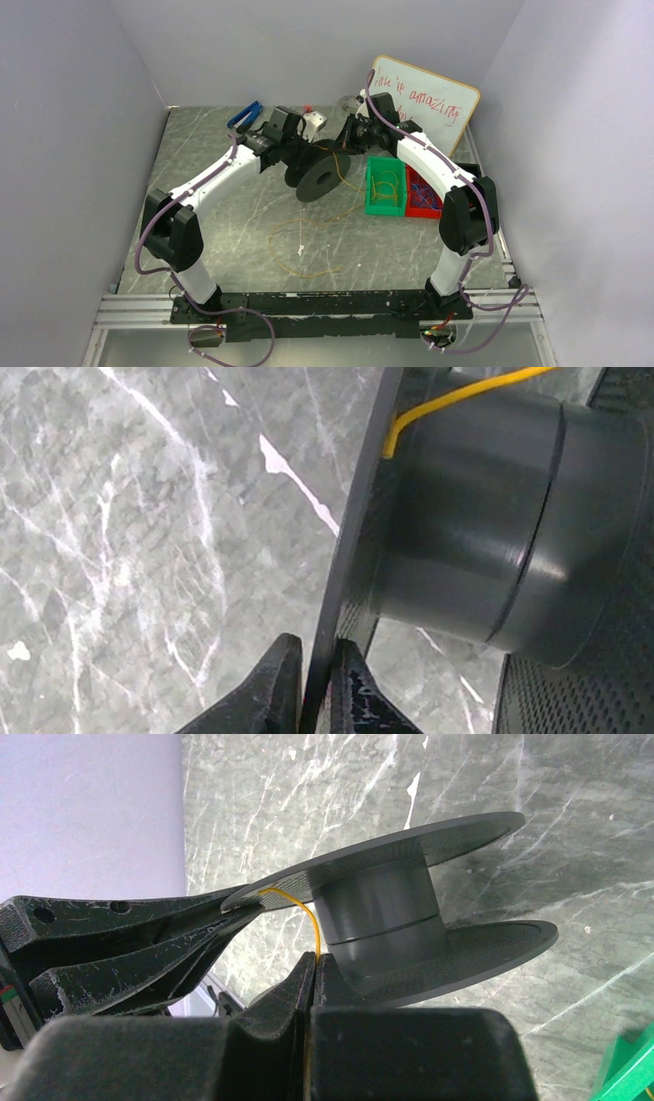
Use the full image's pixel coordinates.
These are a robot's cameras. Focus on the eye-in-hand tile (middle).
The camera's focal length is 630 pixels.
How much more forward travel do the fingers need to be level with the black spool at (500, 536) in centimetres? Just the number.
3

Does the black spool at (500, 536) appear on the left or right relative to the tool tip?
right

